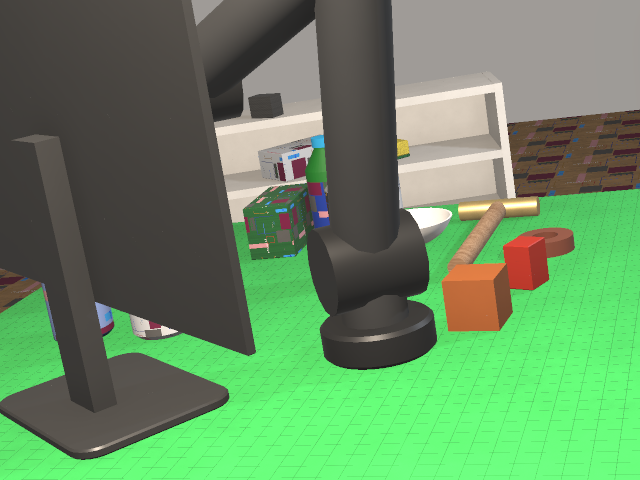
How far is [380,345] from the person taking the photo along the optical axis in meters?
1.164

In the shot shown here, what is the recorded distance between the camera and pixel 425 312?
120.9 centimetres

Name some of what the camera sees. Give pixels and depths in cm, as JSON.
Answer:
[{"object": "hammer", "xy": [489, 223], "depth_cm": 155.4}]

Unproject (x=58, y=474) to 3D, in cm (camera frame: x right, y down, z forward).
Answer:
(-23.2, 20.8, 105.1)

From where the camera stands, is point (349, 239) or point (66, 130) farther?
point (349, 239)

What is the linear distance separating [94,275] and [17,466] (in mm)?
189

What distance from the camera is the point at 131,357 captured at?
1.298 m

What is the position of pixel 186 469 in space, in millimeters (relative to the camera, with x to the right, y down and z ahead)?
(-115, 197, 1018)

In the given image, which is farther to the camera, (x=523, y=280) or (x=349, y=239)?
(x=523, y=280)

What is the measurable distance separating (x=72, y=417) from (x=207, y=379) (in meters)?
0.146

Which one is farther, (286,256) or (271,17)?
(286,256)

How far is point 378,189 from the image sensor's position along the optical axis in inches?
44.40

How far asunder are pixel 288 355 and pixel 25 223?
0.308m

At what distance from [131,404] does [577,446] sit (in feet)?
1.466

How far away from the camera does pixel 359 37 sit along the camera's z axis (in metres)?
1.049

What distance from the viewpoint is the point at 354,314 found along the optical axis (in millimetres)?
1189

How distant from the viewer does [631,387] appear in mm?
1035

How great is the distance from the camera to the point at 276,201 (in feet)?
5.400
